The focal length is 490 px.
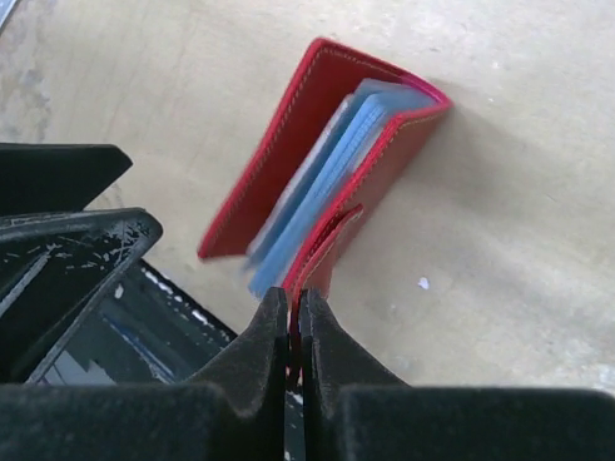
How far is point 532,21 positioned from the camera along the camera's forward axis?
0.625 feet

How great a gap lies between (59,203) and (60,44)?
20.5cm

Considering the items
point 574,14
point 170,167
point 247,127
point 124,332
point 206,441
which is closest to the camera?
point 206,441

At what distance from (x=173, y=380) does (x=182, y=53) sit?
222mm

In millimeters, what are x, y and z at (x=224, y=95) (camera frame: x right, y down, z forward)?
(-48, -77, 284)

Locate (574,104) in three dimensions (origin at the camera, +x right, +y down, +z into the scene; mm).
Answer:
(101, -47, 187)

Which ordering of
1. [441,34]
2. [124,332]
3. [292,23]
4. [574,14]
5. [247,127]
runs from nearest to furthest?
[574,14] → [441,34] → [292,23] → [247,127] → [124,332]

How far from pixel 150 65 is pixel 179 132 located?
0.157 feet

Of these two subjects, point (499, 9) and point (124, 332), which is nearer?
point (499, 9)

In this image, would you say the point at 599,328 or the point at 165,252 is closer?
the point at 599,328

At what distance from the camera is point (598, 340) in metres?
0.195

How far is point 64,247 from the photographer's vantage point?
0.155 meters

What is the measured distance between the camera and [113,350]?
38.4 centimetres

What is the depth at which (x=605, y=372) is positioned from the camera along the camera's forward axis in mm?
196

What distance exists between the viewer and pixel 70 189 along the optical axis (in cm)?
22.2

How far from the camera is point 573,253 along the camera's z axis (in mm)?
196

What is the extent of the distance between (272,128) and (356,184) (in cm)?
3.7

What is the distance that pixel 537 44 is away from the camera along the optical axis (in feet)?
0.626

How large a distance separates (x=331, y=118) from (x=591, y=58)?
0.098 metres

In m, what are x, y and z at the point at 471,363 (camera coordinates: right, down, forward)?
(0.076, 0.062, 0.227)

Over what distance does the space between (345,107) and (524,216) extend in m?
0.089

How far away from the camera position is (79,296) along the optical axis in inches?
6.42

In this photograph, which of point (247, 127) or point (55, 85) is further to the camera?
point (55, 85)
